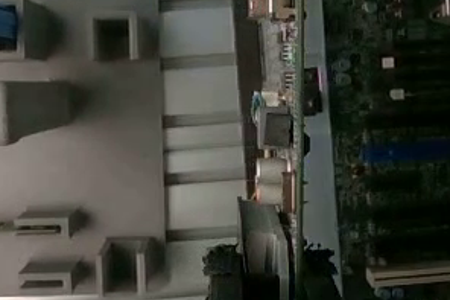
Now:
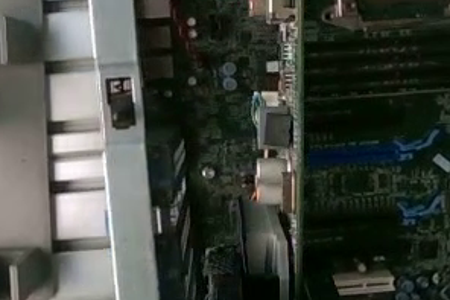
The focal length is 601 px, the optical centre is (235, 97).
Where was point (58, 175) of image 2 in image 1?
[172, 168]
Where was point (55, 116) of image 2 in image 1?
[169, 110]
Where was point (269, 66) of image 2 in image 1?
[385, 62]
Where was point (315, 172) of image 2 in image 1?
[422, 164]
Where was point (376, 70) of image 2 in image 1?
out of view
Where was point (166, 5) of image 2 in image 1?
hidden
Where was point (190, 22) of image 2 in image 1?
hidden
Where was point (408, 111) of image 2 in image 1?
out of view
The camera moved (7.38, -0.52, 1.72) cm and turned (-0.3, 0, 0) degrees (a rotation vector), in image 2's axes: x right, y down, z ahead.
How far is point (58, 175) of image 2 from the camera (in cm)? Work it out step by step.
Match in image 1: (172, 168)
Lens distortion: small
Corrected for the turn = (172, 168) rotated by (0.3, 0, 0) degrees = (172, 165)
Shift in x = 172 − 58 = 114 px
Pixels from centre = 172 − 235 = -63 px
Depth = (focal length × move right − pixels from centre × move ahead) / shift = (601 × 7.38 − (-63) × 1.72) / 114 = (4435.38 − (-108.36)) / 114 = 4543.74 / 114 = 39.9 cm
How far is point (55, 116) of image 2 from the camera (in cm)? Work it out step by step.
Match in image 1: (169, 110)
Lens distortion: small
Corrected for the turn = (169, 110) rotated by (0.3, 0, 0) degrees = (169, 107)
Shift in x = 169 − 55 = 114 px
Pixels from centre = 169 − 235 = -66 px
Depth = (focal length × move right − pixels from centre × move ahead) / shift = (601 × 7.38 − (-66) × 1.72) / 114 = (4435.38 − (-113.52)) / 114 = 4548.9 / 114 = 39.9 cm
